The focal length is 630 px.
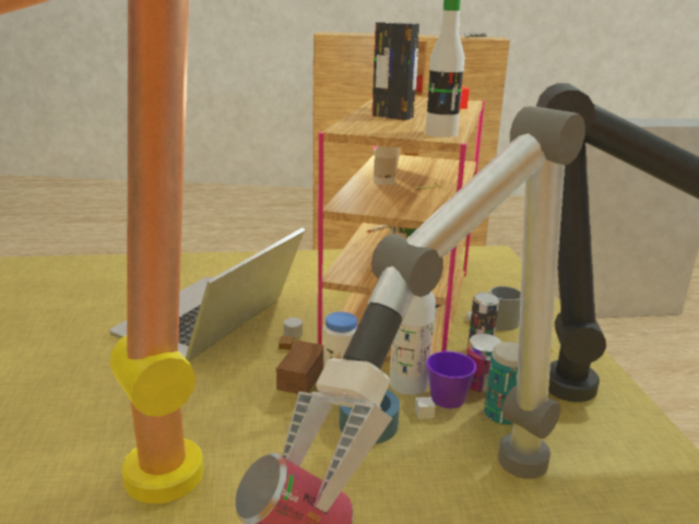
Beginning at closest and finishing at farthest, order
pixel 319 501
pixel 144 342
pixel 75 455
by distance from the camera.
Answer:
1. pixel 319 501
2. pixel 144 342
3. pixel 75 455

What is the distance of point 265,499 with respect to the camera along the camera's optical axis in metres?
0.62

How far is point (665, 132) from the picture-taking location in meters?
2.57

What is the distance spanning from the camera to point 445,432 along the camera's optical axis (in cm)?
111.6

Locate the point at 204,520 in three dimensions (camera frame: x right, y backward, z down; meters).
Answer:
(-0.210, -0.920, 0.375)

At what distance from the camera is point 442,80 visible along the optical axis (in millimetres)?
1116

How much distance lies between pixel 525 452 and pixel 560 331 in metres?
0.28

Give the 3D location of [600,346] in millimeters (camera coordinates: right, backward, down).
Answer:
(460, -1163, 155)

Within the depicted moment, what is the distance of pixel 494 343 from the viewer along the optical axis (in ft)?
3.99

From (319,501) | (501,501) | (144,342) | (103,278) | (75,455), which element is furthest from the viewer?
(103,278)

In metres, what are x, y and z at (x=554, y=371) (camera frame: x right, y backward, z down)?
(0.401, -1.241, 0.215)

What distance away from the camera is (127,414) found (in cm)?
114.2

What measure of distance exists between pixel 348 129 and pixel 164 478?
0.69 meters

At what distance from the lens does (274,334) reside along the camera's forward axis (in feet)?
4.65

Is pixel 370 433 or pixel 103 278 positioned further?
pixel 103 278

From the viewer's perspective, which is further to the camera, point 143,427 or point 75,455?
point 75,455

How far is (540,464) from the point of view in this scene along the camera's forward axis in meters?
1.00

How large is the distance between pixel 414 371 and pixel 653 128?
1.90 m

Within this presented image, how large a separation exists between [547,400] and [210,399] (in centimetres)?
60.7

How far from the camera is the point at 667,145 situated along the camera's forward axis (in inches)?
40.53

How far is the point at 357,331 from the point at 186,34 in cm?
41.3

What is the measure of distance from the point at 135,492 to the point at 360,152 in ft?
6.75

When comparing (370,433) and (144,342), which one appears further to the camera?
(144,342)
